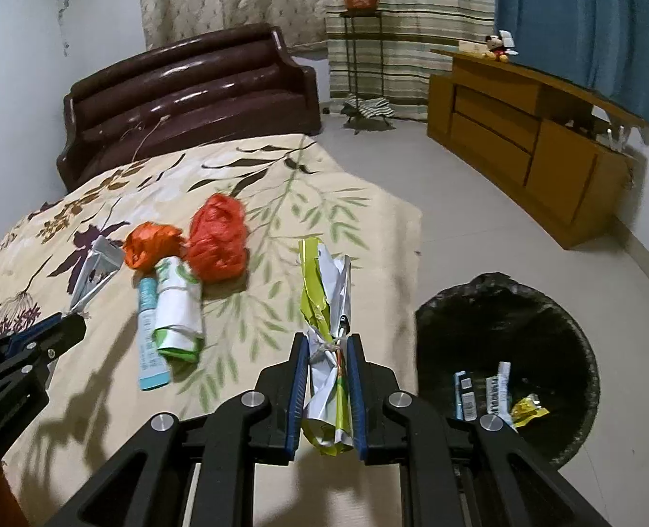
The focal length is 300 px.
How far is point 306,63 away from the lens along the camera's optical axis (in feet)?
7.27

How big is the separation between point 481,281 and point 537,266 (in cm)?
92.4

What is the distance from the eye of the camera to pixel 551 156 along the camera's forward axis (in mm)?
950

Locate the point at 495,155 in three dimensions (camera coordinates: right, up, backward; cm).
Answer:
(92.1, 59.2, -133.3)

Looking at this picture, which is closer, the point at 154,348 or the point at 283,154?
the point at 154,348

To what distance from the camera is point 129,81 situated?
1615mm

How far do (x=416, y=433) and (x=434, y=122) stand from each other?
7.099 feet

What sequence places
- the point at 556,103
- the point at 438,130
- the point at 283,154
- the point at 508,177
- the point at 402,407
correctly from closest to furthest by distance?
the point at 402,407, the point at 283,154, the point at 556,103, the point at 508,177, the point at 438,130

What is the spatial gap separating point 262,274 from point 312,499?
15.5cm

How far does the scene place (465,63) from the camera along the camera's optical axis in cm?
122.3

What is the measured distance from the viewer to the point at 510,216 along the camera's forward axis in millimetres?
1218

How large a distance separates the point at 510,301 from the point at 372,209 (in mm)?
217

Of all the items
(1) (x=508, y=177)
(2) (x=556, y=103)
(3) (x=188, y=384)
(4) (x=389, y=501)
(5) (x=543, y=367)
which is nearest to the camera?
(4) (x=389, y=501)

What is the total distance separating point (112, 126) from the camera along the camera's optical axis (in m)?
1.64

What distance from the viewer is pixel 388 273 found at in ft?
0.69

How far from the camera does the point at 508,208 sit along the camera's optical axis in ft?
4.16

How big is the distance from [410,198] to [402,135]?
91.4cm

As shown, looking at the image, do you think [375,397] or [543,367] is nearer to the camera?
[375,397]

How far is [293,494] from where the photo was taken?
0.358ft

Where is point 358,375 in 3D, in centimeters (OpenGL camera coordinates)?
(1.0, -3.4, -8.6)

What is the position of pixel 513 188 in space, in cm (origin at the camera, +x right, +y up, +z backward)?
(97.6, 39.3, -127.6)

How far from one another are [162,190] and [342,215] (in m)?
0.25

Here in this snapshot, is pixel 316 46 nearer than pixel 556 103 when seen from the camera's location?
No
